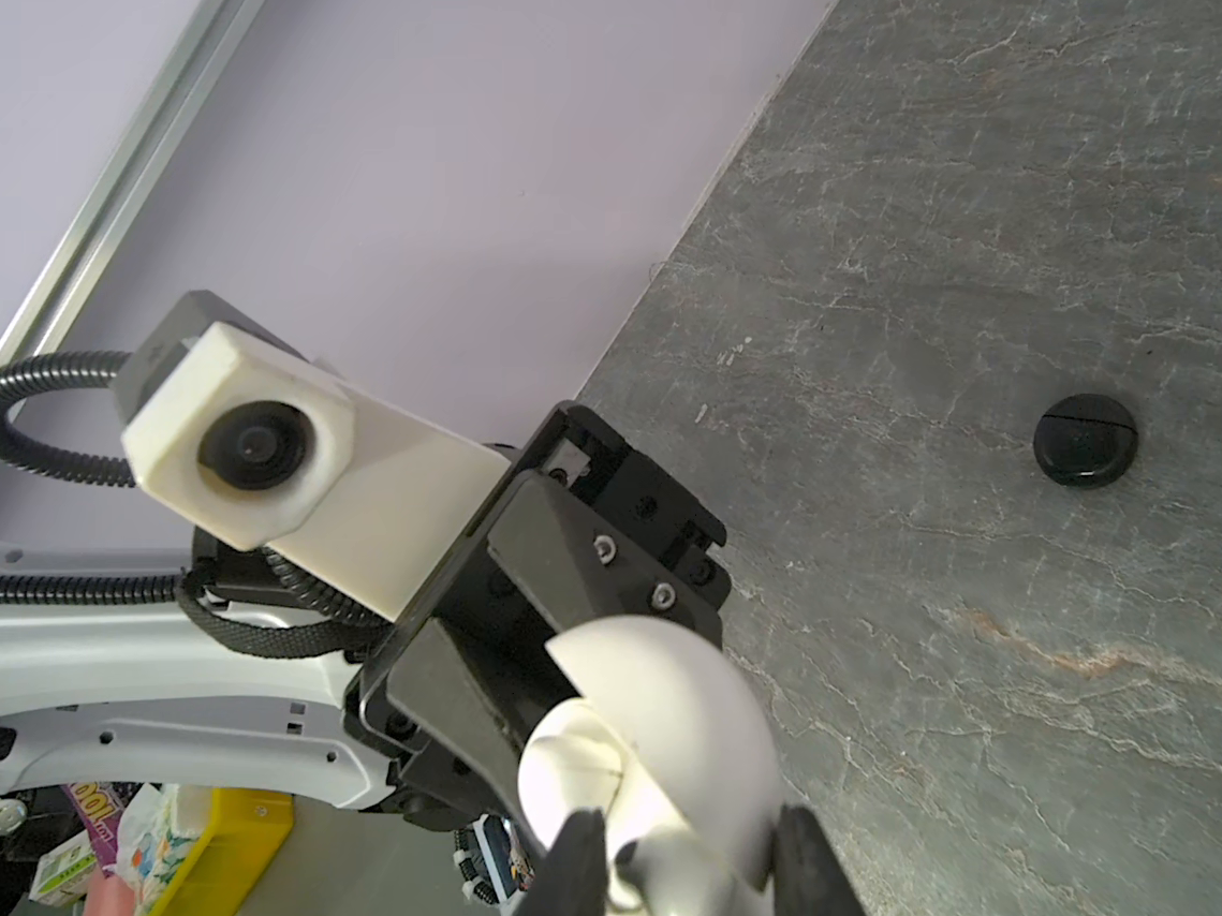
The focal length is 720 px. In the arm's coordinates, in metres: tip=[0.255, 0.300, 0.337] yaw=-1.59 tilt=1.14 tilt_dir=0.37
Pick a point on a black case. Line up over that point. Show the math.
Black case: pixel (1085, 442)
Spot straight below the gripper: (691, 851)
Offset right in the image ~ 0.027 m
Offset up in the image ~ 0.185 m
Image right, in the arm's axes = (cos(yaw), sin(yaw)) = (cos(-1.59), sin(-1.59)) = (-0.019, -1.000)
Image up, in the arm's axes = (-sin(yaw), cos(yaw)) = (1.000, -0.019)
Move = offset right * image right + offset up * image up = 0.027 * (-0.019, -1.000) + 0.185 * (1.000, -0.019) = (0.184, -0.031) m
Goal = tip + move = (0.255, 0.300) + (0.184, -0.031) = (0.439, 0.269) m
Distance to move = sqrt(0.184**2 + (-0.031)**2) = 0.187 m
Lined up to begin with (within 0.02 m)? 0.187 >= 0.02, so no
